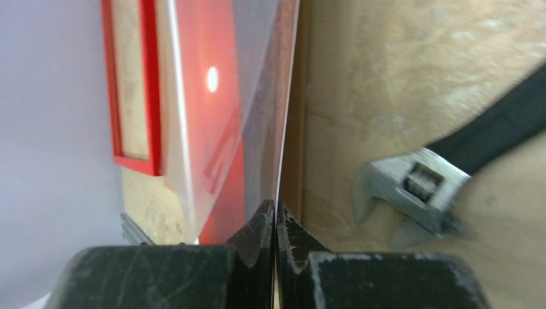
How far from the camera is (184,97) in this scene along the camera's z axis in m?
0.365

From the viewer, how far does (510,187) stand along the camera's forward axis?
0.115m

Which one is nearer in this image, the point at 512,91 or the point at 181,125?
the point at 512,91

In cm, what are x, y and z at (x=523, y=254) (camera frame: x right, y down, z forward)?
(10.1, 4.0, 11.4)

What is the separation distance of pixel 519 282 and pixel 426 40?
4.51 inches

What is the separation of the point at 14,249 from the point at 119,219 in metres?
0.212

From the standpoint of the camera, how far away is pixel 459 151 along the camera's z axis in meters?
0.122

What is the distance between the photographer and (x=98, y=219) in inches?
28.33

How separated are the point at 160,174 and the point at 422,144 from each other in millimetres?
401

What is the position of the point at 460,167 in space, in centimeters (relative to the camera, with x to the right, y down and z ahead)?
(8.0, 0.4, 12.2)

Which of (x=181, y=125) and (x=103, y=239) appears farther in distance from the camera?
(x=103, y=239)

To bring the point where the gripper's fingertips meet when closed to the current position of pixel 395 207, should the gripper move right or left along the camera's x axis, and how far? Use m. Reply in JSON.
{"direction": "right", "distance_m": 0.067}

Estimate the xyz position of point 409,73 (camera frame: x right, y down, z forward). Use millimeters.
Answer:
(67, -43, 143)

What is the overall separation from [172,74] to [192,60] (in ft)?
0.205

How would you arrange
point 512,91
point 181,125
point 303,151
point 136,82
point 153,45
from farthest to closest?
1. point 136,82
2. point 153,45
3. point 181,125
4. point 303,151
5. point 512,91

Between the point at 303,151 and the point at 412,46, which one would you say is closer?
the point at 412,46

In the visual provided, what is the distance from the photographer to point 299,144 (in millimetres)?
206

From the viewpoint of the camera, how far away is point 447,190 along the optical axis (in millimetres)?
125

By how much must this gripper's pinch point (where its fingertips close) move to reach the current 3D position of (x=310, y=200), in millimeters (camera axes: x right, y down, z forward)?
(26, 5, 56)

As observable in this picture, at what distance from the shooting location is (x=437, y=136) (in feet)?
0.443

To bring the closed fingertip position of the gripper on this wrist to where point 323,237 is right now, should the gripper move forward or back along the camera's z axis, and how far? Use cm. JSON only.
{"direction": "forward", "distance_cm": 5.0}

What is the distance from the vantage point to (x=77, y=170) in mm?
680

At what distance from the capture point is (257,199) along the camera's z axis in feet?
0.808

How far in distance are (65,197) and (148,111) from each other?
43.0 cm

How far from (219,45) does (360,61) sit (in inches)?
6.81

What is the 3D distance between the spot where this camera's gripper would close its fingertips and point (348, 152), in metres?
0.061

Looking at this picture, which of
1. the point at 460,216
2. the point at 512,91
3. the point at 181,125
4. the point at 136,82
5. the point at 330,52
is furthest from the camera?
the point at 136,82
